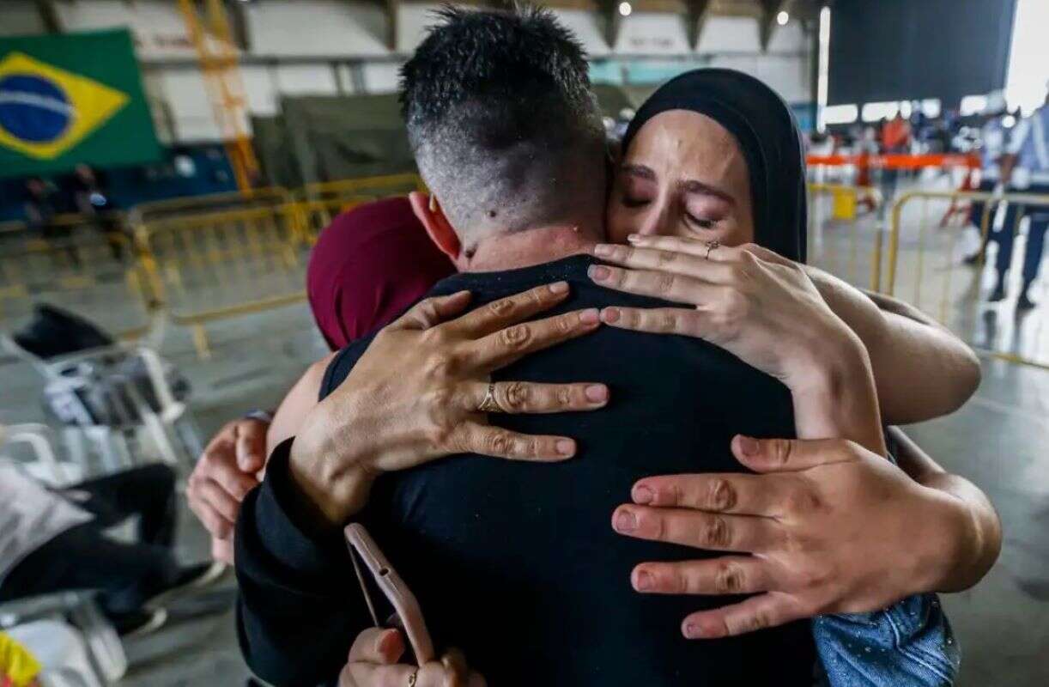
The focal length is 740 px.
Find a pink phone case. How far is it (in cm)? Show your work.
Pixel: (391, 591)
Edges: (348, 525), (433, 659)
Apparent size = √((433 − 348)² + (659 − 525)²) = 159 px
Real size ≈ 9.0 cm
Depth = focal length × real size / apparent size = 740 × 9.0 / 159 = 41.9 cm
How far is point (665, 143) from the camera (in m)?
0.54
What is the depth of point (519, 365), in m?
0.42
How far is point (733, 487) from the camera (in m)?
0.41
